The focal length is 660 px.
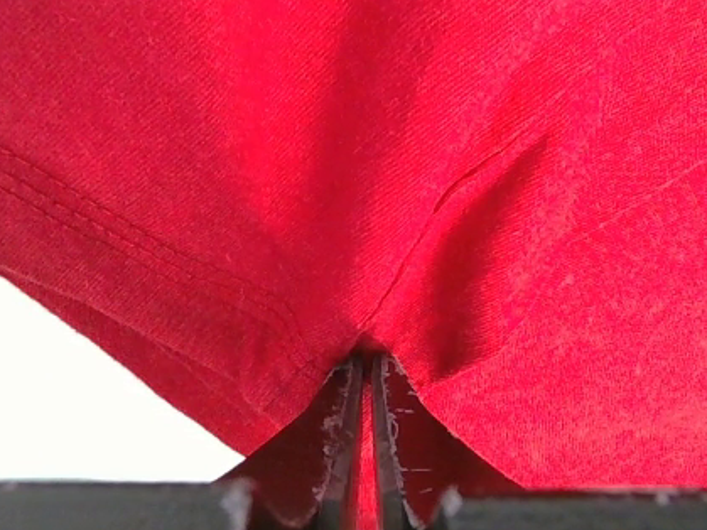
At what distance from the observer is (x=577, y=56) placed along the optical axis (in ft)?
0.35

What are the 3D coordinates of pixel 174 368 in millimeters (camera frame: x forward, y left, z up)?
(150, 41, -24)

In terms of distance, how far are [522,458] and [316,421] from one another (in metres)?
0.09

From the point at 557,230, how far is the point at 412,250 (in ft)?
0.09

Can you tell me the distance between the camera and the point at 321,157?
11.5cm

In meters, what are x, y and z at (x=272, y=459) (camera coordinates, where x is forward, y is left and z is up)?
(0.088, 0.011, -0.026)

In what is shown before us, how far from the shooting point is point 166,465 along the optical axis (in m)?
0.17

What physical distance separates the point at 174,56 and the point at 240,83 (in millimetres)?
11

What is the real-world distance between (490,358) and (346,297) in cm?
4.0

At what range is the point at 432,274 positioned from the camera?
5.26 inches

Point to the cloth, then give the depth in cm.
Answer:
(383, 137), 10.6 cm

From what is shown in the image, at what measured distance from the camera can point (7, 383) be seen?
15.1cm

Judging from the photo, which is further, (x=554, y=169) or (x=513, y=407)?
(x=513, y=407)

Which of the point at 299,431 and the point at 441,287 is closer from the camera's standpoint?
the point at 299,431

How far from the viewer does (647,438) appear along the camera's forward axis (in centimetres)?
16.7

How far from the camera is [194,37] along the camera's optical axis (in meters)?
0.10

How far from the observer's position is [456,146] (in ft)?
0.35

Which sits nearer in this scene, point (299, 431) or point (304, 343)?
point (299, 431)
